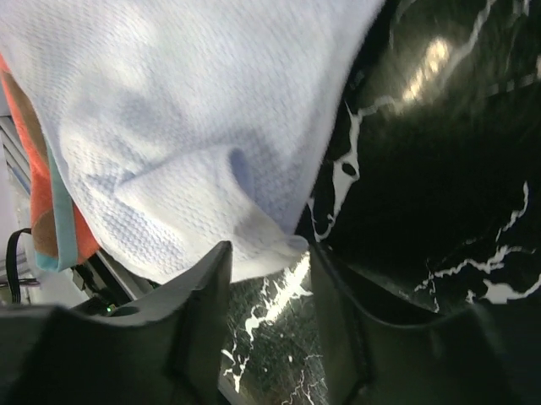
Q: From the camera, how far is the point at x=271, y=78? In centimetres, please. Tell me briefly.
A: 13.3 cm or so.
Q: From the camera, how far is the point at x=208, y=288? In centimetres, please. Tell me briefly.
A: 9.4 cm or so.
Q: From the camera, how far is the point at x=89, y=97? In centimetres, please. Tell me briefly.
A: 20.8 cm or so.
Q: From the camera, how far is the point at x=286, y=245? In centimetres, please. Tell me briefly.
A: 13.9 cm or so.
